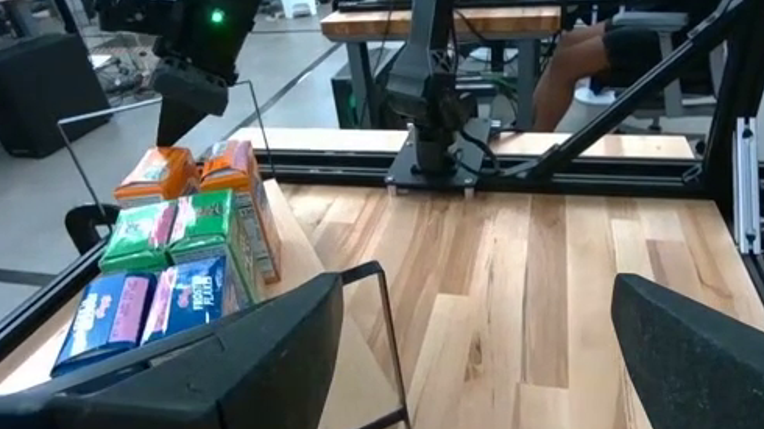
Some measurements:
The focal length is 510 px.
<question>The green cereal box at [142, 230] needs to end up where the blue cereal box at [201, 294] is; how far left/right, up/down and forward/back should it go by the camera's axes?</question>
<answer>7.3 cm right, 3.5 cm down, 6.3 cm back</answer>
<question>If the camera stays put, does the orange box at [162, 180] need to go right or left to end up horizontally centred?</question>
<answer>Right</answer>
<question>Regarding the picture, is the orange box at [162, 180] down or up from the blue cereal box at [201, 294]?</question>
<answer>Up</answer>
